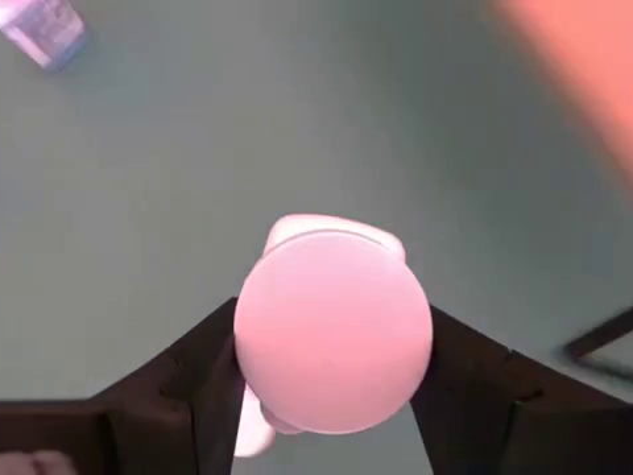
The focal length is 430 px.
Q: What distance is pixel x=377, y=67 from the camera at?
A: The depth is 32.4 centimeters.
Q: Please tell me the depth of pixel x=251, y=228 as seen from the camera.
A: It's about 30.4 centimeters away.
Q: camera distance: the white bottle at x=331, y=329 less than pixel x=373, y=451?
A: yes
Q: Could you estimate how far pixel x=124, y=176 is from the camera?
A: Close to 31.1 centimeters.
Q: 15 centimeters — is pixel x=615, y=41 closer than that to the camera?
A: no
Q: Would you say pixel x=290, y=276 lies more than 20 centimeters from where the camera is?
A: no
